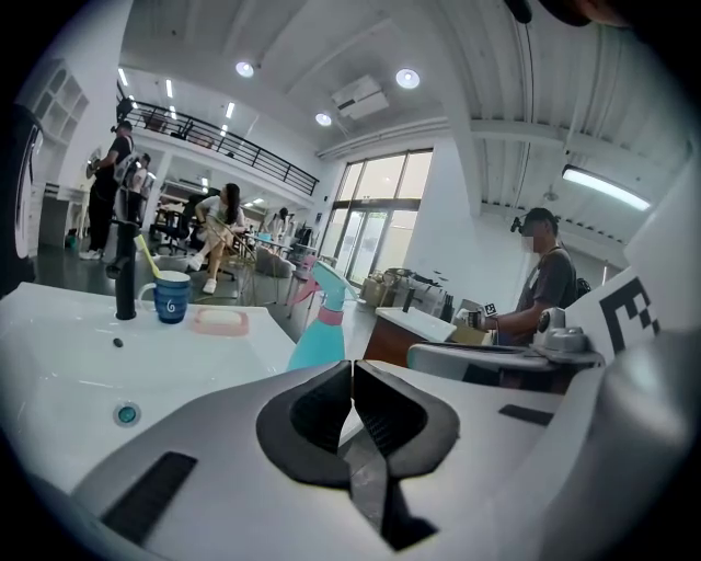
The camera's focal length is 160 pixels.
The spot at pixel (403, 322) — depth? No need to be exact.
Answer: Around 0.9 metres.
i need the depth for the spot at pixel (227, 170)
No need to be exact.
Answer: Around 3.5 metres.
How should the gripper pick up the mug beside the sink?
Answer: Grip it gently by the handle or around the body and keep it upright so that whatever is standing in it doesn't fall out.
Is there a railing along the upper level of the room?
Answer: Yes, a dark railing runs along the upper level.
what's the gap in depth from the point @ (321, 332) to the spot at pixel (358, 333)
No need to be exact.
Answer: Around 1.6 metres.
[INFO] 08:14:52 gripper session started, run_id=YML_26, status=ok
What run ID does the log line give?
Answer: YML_26
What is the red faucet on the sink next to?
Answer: The faucet is black rather than red, and it stands next to a mug.
